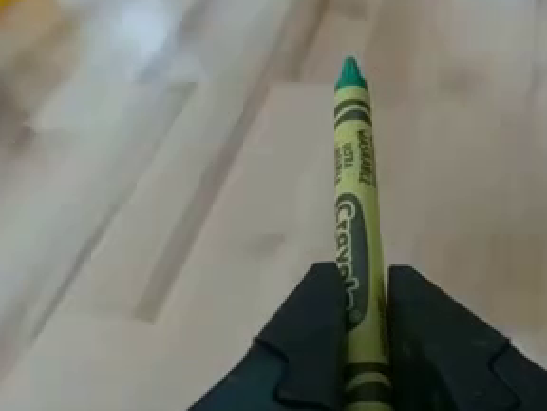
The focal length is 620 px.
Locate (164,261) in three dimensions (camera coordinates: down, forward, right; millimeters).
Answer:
(22, 248, -43)

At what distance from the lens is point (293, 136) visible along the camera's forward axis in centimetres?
29.0

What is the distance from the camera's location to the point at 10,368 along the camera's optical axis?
0.224 m

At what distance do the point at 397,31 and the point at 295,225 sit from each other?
0.156 m

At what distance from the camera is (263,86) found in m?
0.328

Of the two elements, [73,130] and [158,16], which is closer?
[73,130]

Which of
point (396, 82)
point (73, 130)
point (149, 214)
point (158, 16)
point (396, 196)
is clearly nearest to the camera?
point (396, 196)

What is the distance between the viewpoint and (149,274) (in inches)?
9.61

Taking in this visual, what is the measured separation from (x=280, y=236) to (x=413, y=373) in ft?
0.554

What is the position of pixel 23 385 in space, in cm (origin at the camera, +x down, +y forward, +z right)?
(6.1, 21.8, -8.5)

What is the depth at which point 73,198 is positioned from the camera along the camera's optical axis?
0.289 metres

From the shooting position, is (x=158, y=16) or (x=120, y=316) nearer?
(x=120, y=316)

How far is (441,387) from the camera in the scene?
67mm

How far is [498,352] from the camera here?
0.236 feet

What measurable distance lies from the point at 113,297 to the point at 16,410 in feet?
0.163

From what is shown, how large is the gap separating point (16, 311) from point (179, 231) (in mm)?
69

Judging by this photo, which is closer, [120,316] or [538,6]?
[120,316]

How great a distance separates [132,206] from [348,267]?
190mm

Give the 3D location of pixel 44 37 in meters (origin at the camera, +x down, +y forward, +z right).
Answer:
(-0.115, 0.425, -0.156)

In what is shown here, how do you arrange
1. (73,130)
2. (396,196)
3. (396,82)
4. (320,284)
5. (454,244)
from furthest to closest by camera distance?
(73,130) > (396,82) > (396,196) > (454,244) > (320,284)

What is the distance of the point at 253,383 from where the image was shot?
2.58 inches

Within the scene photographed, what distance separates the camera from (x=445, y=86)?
0.972ft

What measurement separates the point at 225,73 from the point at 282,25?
0.055 meters
